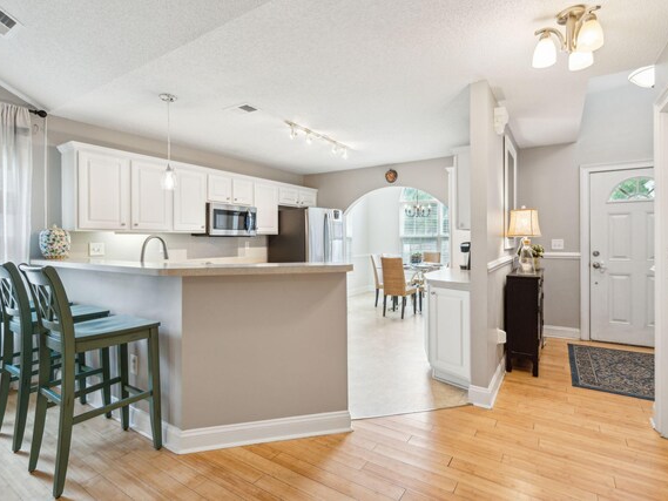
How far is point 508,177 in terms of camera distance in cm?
388

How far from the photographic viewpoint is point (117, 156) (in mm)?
3481

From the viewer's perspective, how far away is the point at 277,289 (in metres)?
2.17

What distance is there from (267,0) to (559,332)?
4.56 meters

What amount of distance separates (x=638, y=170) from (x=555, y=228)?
993 mm

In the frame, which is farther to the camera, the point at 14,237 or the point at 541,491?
the point at 14,237

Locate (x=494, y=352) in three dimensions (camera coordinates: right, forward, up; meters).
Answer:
(1.27, 2.86, -0.81)

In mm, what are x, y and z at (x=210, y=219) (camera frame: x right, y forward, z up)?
(-1441, 4373, 358)

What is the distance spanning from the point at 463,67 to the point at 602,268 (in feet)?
10.4

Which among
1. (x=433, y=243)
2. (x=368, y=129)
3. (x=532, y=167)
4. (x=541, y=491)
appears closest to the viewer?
(x=541, y=491)

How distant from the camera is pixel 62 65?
2553mm

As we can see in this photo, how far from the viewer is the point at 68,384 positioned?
1.80m

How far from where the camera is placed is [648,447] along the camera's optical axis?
2.00m

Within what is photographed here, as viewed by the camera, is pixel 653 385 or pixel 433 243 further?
pixel 433 243

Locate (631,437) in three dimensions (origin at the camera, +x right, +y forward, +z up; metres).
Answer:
(1.75, 2.11, -1.10)

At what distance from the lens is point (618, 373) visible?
315 cm

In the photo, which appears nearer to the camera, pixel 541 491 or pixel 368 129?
pixel 541 491

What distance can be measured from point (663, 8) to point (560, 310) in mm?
3403

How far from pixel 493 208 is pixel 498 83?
2.97 feet

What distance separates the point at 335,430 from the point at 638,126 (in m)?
4.47

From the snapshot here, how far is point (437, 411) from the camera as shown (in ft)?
8.17

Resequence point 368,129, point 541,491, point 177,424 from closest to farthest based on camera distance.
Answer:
point 541,491
point 177,424
point 368,129

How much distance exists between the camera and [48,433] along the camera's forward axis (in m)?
2.29
